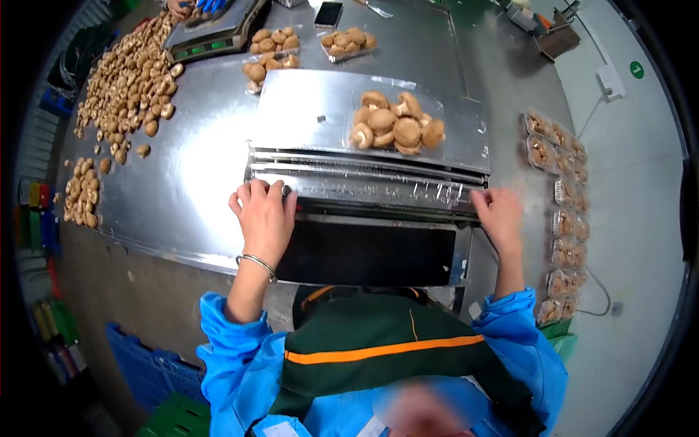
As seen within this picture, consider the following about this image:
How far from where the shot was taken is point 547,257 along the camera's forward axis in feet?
2.213

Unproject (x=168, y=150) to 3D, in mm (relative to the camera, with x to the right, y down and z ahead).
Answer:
(-608, -196, 512)

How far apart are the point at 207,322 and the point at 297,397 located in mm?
171

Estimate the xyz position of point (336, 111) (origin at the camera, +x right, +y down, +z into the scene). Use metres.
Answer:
(-0.040, -0.189, 0.391)

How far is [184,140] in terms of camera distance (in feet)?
1.689

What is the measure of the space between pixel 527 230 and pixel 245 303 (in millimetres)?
909

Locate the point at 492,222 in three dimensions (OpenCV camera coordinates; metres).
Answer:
(0.226, 0.018, 0.326)

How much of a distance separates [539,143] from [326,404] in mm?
914

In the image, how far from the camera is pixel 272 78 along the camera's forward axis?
1.234 feet

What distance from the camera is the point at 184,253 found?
19.08 inches

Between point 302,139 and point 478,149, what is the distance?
1.126 metres

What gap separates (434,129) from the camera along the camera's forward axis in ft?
1.093

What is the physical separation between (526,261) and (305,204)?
829 millimetres

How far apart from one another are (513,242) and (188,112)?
910 millimetres

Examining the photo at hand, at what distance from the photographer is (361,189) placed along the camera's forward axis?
389 millimetres

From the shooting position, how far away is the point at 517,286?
11.78 inches

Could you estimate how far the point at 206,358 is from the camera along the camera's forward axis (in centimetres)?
20.8

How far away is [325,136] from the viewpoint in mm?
385
